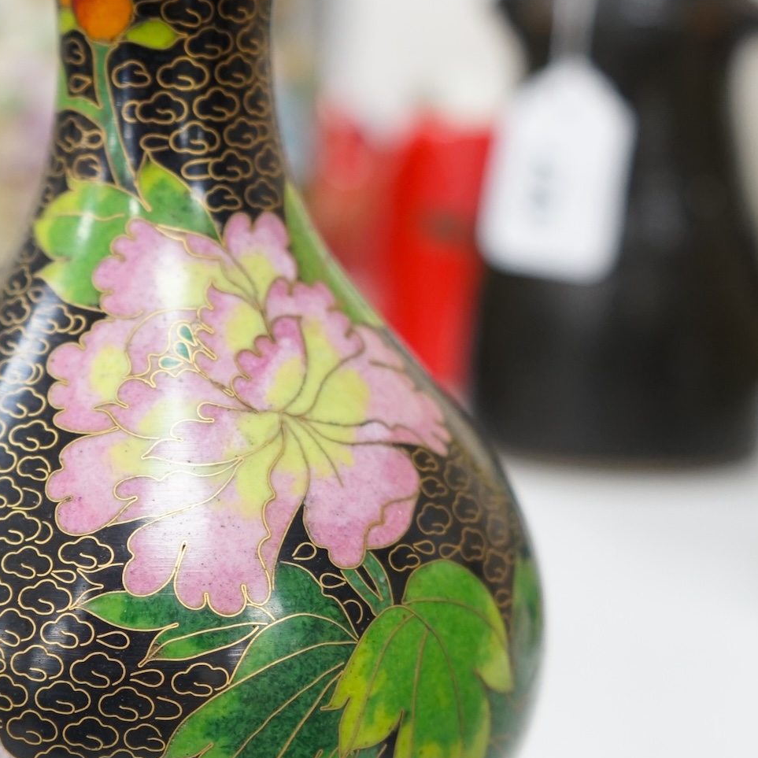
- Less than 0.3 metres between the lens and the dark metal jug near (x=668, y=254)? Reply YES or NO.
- NO
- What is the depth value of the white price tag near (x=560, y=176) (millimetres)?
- About 663 millimetres from the camera.
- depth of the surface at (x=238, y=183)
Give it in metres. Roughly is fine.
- The camera is 0.39 metres from the surface at (x=238, y=183).
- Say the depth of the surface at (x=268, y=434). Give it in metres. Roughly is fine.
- Approximately 0.37 metres.
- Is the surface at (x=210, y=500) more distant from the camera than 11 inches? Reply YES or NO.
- YES
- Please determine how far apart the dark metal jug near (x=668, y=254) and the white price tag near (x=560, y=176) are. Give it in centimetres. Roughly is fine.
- They're about 3 centimetres apart.
